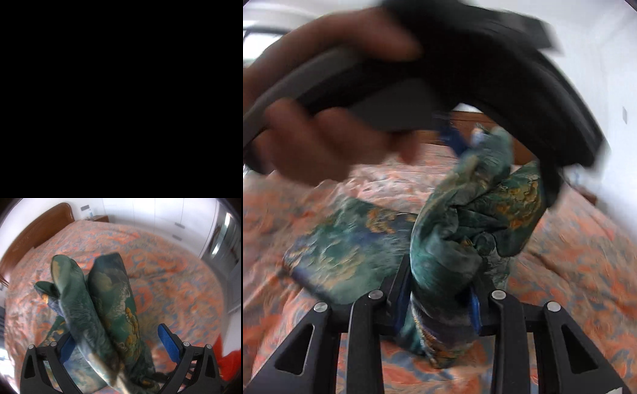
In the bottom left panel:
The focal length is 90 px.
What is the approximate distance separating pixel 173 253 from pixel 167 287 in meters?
0.249

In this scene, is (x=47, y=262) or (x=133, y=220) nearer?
(x=47, y=262)

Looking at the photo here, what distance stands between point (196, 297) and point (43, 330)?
0.706 meters

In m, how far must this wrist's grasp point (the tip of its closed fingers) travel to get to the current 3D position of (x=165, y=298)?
0.244

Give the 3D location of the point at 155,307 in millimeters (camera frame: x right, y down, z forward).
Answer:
(120, 27, 302)

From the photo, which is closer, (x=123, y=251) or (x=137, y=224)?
(x=123, y=251)

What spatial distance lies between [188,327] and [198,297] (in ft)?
0.507

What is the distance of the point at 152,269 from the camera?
1.247 feet

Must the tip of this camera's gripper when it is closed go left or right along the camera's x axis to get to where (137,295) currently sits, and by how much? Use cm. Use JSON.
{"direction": "right", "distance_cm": 6.3}

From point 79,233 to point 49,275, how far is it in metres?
0.609

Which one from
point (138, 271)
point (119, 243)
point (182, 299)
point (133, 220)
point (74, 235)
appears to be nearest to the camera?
point (182, 299)

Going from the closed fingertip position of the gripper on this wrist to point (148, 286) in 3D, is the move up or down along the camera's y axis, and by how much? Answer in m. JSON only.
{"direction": "up", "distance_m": 0.083}

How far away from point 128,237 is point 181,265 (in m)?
0.386

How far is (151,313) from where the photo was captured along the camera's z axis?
29.5cm

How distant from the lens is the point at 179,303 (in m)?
0.287

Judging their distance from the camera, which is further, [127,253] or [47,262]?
[47,262]

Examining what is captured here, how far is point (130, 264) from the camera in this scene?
406 millimetres

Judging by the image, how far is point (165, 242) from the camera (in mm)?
460

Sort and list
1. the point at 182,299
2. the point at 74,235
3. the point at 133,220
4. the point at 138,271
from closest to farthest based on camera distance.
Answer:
the point at 182,299 → the point at 138,271 → the point at 74,235 → the point at 133,220

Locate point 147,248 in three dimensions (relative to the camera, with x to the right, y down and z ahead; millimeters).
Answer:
(153, -284, 451)

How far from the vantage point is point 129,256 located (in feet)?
1.424

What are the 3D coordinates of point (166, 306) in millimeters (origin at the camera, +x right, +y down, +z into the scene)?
(159, 24, 294)

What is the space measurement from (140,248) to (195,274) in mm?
330

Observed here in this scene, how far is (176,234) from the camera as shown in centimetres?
101.8

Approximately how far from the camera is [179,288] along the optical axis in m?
0.322

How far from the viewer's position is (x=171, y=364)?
0.675 feet

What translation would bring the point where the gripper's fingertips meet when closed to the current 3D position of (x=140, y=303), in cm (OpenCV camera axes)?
(6.8, -2.0, 18.8)
